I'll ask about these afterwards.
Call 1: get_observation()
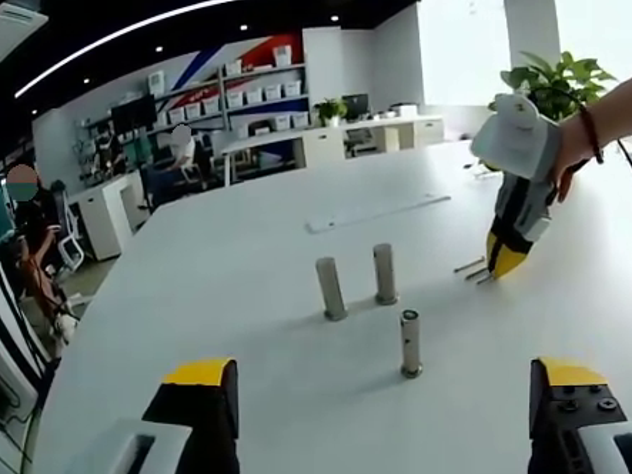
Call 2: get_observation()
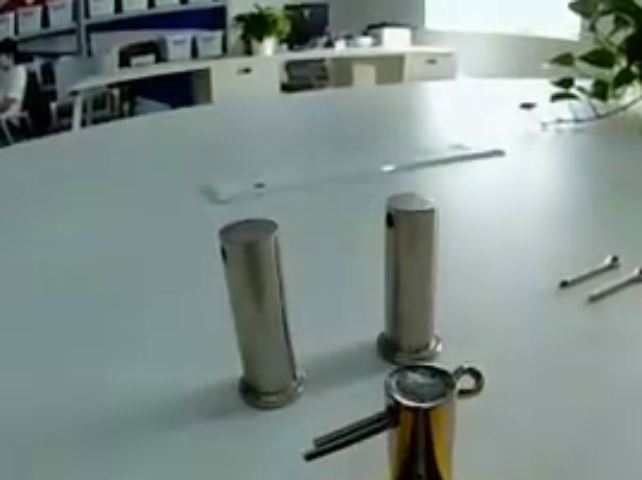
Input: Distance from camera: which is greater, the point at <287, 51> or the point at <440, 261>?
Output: I'd go with the point at <287, 51>.
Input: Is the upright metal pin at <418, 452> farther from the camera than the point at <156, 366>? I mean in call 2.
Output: no
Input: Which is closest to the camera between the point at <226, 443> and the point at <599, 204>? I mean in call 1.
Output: Looks like the point at <226, 443>.
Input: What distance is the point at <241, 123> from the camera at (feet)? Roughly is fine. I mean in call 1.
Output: Its depth is about 16 ft.
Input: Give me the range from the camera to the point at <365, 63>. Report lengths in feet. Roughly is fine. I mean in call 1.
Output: Maybe 17 ft.
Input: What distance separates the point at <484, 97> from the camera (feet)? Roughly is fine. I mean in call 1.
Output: 9 ft or so.
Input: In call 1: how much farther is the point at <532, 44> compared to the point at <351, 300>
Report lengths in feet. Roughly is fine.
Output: My estimate is 5 ft.
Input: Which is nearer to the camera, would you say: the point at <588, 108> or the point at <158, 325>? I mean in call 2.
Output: I'd say the point at <158, 325>.
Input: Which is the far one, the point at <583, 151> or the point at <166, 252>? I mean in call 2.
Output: The point at <583, 151> is deeper.
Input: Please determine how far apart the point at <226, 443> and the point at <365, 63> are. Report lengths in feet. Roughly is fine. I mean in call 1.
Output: Roughly 20 ft.
